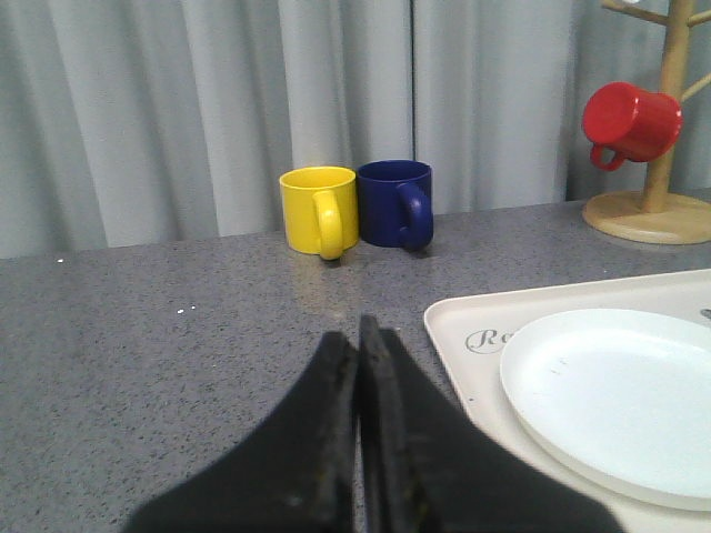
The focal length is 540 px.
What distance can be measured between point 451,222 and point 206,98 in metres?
0.33

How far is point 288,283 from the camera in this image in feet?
1.85

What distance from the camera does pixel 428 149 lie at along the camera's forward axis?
0.67 meters

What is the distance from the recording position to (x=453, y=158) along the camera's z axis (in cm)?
69.2

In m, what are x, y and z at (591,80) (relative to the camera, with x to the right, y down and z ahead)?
(0.291, -0.200, 0.680)

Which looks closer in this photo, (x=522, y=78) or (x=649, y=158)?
(x=649, y=158)

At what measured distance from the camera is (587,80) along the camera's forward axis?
0.68 m

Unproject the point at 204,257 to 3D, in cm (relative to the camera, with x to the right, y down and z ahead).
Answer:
(-17.9, 1.8, 64.4)

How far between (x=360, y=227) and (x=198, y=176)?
227mm

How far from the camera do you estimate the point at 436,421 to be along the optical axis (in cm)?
7.9

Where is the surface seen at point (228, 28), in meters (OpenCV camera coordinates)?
(-0.146, -0.242, 0.622)

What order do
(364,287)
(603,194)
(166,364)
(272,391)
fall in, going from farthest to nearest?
(603,194)
(364,287)
(166,364)
(272,391)

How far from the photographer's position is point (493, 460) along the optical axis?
69 mm

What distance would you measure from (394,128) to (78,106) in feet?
1.20

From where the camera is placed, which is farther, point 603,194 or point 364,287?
point 603,194

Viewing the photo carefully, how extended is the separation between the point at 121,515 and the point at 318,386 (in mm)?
288

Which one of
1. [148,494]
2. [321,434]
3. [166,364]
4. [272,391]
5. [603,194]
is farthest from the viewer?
[603,194]

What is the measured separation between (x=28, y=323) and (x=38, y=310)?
27 mm

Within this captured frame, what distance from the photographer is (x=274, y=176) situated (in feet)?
2.33

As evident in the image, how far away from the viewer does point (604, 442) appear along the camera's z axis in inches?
13.28

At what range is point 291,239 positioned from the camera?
641 mm

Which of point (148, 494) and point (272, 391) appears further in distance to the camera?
point (272, 391)

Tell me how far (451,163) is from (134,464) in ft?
1.62
